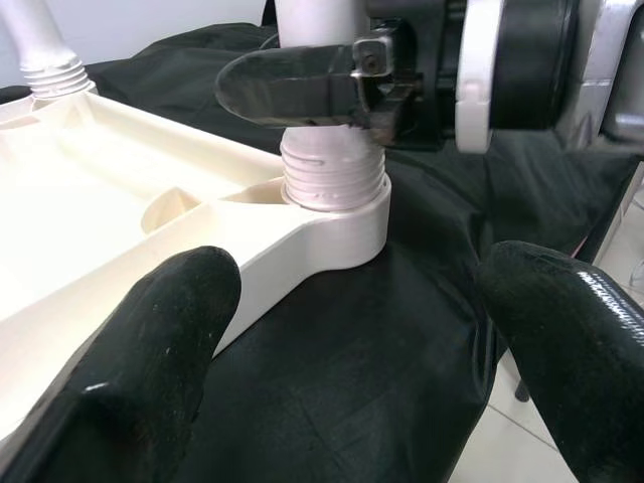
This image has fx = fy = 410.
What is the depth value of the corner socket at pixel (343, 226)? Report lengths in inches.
Maybe 7.5 inches.

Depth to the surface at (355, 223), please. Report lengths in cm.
Close to 19.1 centimeters.

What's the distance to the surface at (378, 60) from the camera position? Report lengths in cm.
Roughly 12.5 centimeters from the viewpoint.

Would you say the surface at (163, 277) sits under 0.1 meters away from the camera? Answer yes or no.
yes

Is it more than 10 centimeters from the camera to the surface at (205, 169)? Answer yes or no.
yes

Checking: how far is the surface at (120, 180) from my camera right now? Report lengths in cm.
Depth: 25.9 centimeters.

